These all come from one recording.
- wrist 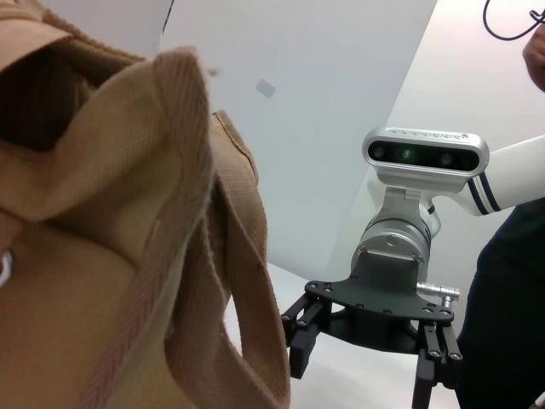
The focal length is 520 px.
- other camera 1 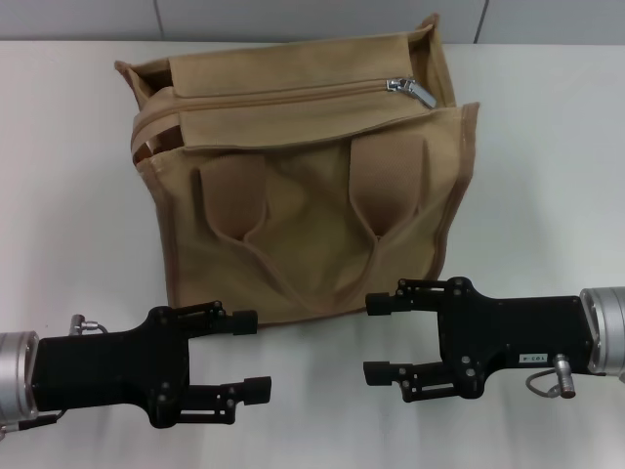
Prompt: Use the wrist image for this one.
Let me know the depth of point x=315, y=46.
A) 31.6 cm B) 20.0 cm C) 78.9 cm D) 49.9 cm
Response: C

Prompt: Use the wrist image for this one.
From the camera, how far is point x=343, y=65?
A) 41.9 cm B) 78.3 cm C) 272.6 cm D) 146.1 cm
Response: B

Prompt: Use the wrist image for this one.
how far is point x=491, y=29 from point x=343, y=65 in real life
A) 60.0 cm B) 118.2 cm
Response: B

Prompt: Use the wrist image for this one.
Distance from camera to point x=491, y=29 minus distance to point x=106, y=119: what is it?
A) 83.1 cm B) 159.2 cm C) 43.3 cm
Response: B

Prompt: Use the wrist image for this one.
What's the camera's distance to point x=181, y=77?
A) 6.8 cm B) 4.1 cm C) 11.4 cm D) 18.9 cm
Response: C

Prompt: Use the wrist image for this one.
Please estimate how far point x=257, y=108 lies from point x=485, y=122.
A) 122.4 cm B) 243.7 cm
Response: A

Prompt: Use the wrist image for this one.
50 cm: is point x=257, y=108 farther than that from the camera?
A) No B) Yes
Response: B

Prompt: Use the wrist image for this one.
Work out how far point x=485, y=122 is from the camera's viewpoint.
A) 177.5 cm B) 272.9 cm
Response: A

